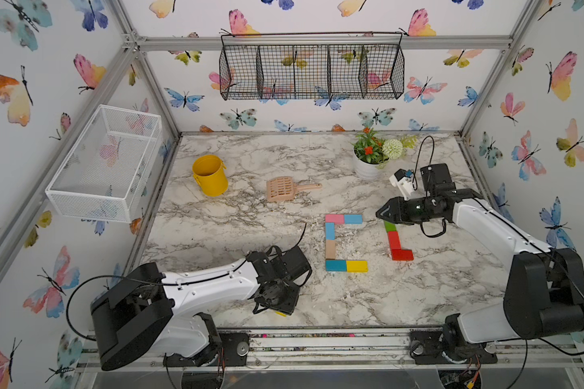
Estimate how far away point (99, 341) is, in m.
0.428
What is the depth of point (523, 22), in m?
0.893
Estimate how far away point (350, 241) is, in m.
0.940
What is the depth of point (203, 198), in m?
1.044
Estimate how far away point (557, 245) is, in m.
0.814
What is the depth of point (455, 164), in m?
1.140
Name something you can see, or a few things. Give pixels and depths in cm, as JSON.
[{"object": "red flat building block", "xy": [394, 241], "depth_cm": 93.7}, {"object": "natural wood building block", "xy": [330, 245], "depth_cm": 92.5}, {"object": "small yellow building block", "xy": [353, 266], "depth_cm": 88.5}, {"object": "pink building block", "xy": [330, 218], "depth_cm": 98.2}, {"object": "teal building block", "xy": [335, 265], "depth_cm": 89.0}, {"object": "yellow cup", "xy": [209, 171], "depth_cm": 98.5}]
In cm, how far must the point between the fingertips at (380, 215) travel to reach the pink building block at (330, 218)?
17.7
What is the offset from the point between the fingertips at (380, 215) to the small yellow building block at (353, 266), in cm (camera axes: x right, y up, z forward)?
-7.6, -15.4, 1.2
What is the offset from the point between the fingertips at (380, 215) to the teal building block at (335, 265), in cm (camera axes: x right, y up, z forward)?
-12.8, -15.1, 1.7
